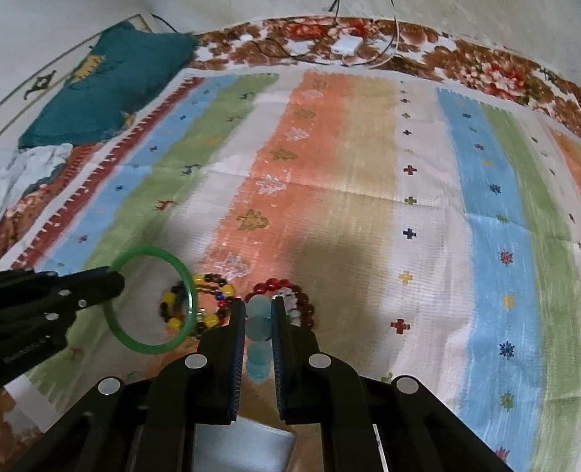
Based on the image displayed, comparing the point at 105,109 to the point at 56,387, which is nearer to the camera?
the point at 56,387

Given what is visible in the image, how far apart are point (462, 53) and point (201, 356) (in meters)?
0.960

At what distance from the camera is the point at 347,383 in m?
0.066

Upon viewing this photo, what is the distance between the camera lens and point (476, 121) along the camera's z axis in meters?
0.453

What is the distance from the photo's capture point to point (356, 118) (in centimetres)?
47.4

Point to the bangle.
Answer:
(153,347)

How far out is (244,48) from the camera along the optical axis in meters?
0.754

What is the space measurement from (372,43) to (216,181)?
68.7cm

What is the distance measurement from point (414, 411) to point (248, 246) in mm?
283

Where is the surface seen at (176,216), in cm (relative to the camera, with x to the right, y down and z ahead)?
(-15.6, -2.7, 36.5)

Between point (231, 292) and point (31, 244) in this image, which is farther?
point (31, 244)

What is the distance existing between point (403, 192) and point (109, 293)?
35.1cm

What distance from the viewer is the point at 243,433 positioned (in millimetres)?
197

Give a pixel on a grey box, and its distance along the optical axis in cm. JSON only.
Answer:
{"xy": [236, 468], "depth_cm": 17.8}

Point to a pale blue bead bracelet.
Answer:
[259, 335]

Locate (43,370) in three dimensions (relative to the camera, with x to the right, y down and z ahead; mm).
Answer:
(-307, 171, 221)

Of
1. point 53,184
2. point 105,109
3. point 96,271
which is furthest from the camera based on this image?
point 105,109

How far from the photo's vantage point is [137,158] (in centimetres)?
47.7

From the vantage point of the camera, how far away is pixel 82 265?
32.6 cm

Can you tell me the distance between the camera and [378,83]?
21.82 inches
